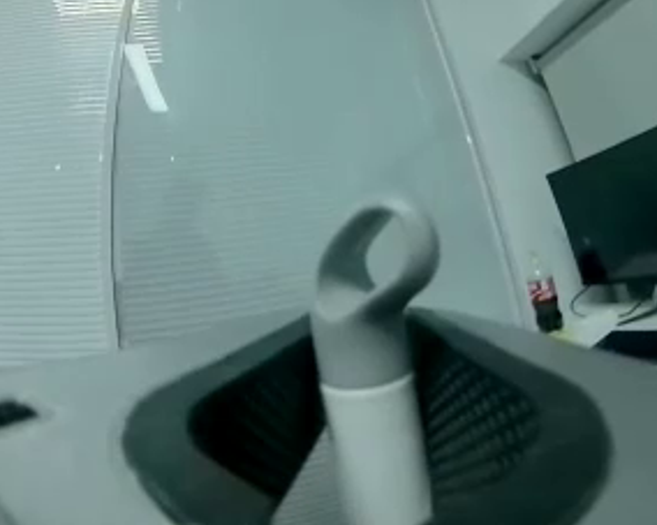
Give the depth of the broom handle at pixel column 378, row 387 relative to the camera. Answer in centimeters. 9.4 cm
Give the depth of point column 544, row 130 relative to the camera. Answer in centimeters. 113.9 cm
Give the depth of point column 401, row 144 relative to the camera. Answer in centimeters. 104.9 cm
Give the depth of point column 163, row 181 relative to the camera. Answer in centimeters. 91.2 cm
